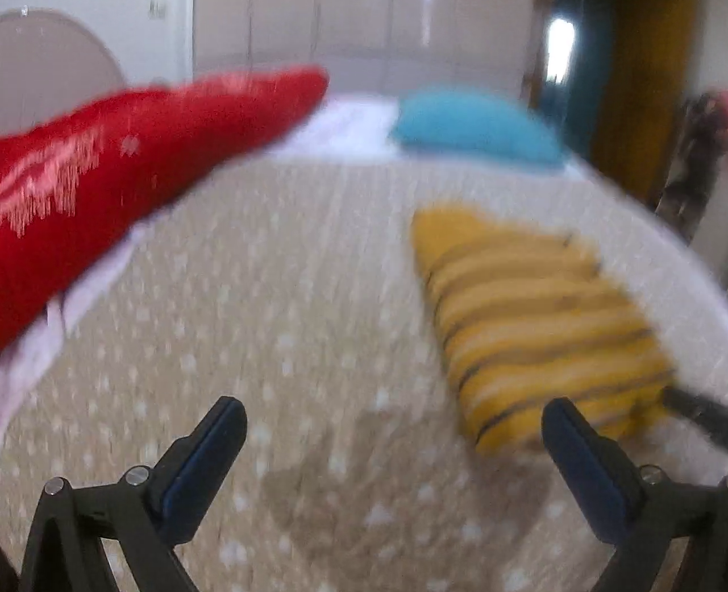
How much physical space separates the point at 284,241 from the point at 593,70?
328.8 cm

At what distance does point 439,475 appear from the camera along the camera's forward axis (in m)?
0.21

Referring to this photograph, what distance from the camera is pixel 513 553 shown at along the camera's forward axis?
0.522 ft

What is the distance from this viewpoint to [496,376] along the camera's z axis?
0.682 ft

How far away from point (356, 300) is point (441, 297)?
0.09m

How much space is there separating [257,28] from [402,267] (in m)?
2.09

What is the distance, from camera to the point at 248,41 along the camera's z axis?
1629mm

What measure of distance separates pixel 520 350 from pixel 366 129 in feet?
2.85

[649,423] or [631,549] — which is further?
[649,423]

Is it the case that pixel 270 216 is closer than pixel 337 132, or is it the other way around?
pixel 270 216

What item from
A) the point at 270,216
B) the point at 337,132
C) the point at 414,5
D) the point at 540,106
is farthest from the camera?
the point at 540,106

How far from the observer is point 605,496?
0.189 ft

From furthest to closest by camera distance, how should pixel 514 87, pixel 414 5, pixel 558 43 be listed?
pixel 558 43 > pixel 514 87 > pixel 414 5

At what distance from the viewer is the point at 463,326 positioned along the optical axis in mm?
250

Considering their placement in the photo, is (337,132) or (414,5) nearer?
(337,132)

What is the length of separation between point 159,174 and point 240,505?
1.558 ft

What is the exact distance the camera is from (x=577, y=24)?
6.024 ft

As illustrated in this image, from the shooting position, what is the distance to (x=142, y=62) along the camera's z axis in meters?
1.28

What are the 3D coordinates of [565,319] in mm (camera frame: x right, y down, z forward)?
(160, 19, 245)

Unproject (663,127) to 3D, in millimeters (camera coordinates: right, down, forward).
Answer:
(2040, -1186, 1528)

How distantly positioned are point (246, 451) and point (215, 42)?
2.36m

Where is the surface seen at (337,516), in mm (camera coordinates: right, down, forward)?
(-20, 138, 188)

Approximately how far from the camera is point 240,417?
0.10 m
